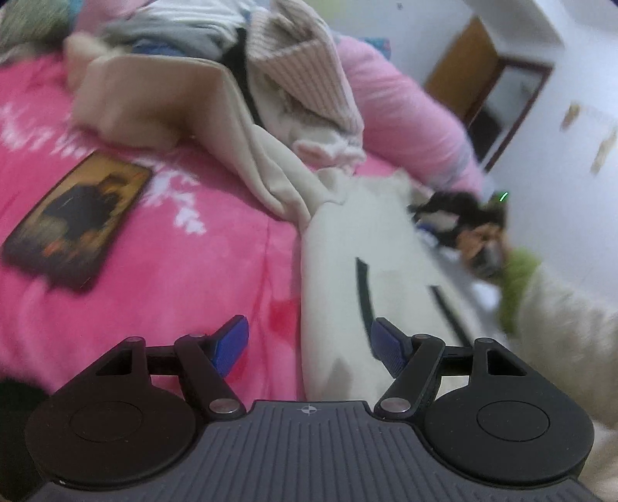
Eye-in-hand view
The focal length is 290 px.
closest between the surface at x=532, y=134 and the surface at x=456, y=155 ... surface at x=456, y=155
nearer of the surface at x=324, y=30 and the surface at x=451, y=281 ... surface at x=324, y=30
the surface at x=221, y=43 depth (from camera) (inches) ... 14.2
